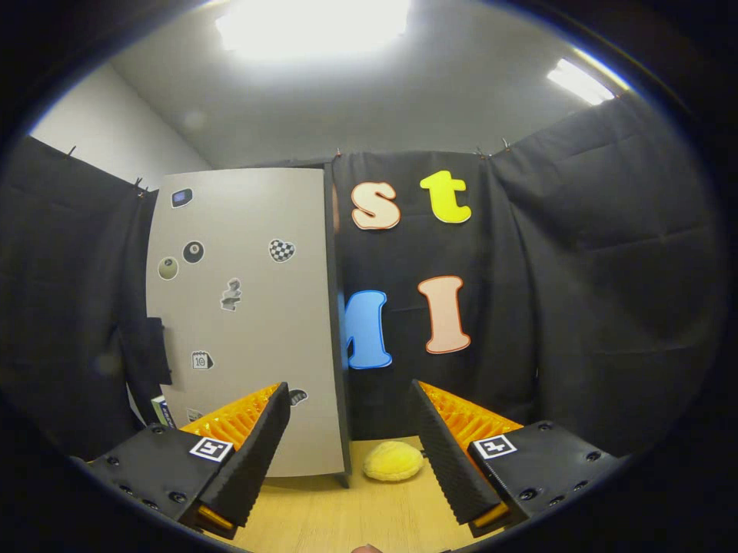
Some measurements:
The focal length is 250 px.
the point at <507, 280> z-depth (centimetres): 78.4
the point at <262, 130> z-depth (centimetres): 172.5
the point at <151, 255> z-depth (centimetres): 37.0
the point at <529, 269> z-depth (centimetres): 76.1
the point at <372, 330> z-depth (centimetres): 84.3
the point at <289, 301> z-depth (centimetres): 38.2
